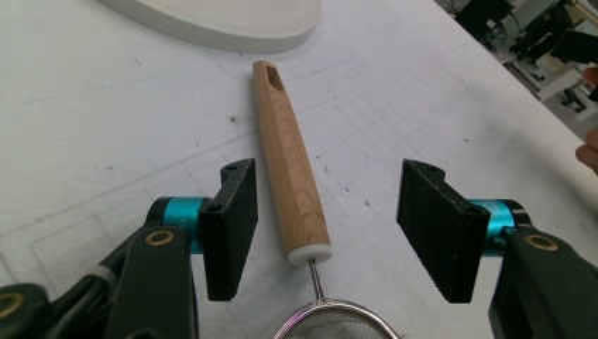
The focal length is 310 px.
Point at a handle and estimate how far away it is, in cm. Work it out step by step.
Pixel: (291, 161)
Endpoints: (267, 166), (306, 157)
Span in the image = √((306 − 267)² + (166 − 157)²) = 40 px
Physical span ≈ 2.0 cm
Depth = focal length × physical span ÷ span in the image = 310 × 2.0 ÷ 40 = 15.5 cm
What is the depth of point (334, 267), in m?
0.15
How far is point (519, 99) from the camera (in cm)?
43.4
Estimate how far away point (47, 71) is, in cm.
13.5
